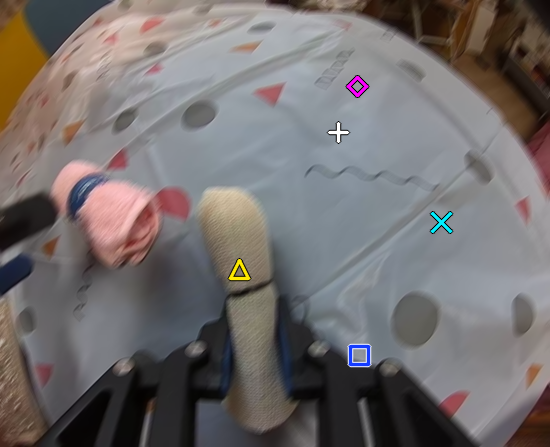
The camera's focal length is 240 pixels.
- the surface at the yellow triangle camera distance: 0.095 m
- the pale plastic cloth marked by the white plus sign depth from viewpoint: 0.157 m
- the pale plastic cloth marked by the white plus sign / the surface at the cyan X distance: 0.093 m
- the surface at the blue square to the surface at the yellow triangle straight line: 0.081 m
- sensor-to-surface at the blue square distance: 0.108 m
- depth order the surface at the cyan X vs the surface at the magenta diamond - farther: the surface at the magenta diamond
